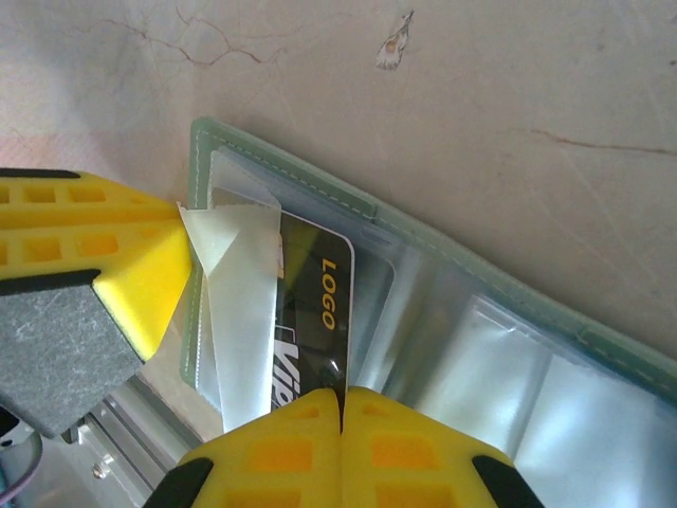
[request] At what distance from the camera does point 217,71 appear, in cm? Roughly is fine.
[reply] approximately 11cm
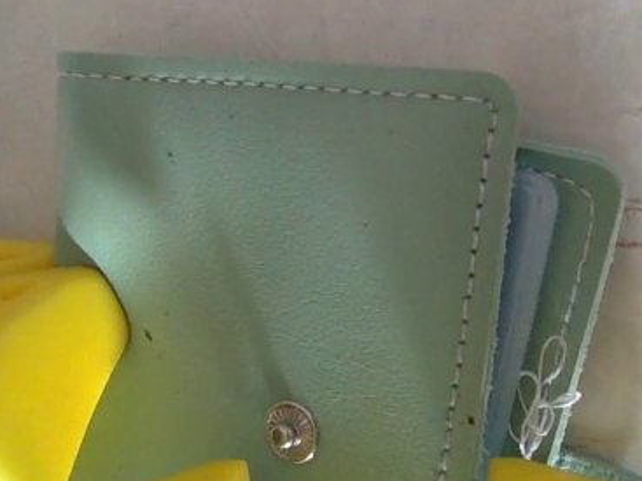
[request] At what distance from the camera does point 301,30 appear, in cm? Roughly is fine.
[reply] approximately 10cm
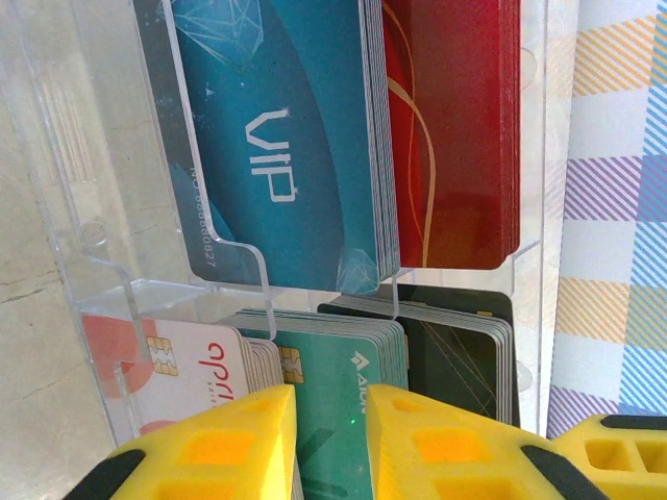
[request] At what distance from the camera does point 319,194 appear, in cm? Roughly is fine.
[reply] approximately 9cm
